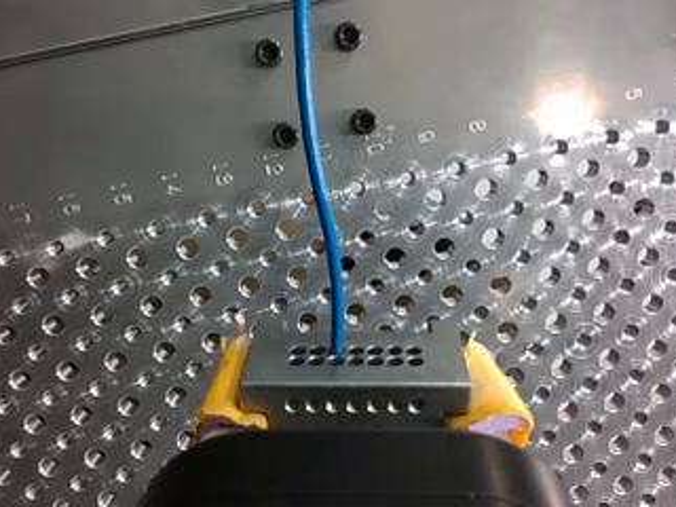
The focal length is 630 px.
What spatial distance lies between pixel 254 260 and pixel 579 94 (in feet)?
0.463

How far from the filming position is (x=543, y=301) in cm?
26.0

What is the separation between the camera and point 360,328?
26.1 centimetres

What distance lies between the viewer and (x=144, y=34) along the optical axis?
9.34 inches

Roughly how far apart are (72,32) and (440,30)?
135mm

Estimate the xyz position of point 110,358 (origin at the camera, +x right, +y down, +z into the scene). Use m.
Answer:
(-0.093, 0.043, 0.262)

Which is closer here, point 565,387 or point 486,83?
point 486,83

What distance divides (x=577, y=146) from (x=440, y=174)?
5.4cm

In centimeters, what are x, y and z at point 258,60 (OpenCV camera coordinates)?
(-2.9, -7.1, 23.8)

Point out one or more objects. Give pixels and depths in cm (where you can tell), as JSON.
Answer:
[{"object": "blue cable", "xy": [315, 191]}, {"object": "grey connector", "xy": [358, 379], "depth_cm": 10.5}]

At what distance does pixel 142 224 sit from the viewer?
9.88 inches

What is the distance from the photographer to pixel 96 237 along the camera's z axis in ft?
0.825

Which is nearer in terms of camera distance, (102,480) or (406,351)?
(406,351)

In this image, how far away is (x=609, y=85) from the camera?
24.4 centimetres

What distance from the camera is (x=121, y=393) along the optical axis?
0.264 metres

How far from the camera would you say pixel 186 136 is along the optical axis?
24.5cm

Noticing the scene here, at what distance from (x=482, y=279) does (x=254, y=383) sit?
0.169 m

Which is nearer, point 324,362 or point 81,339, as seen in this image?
point 324,362
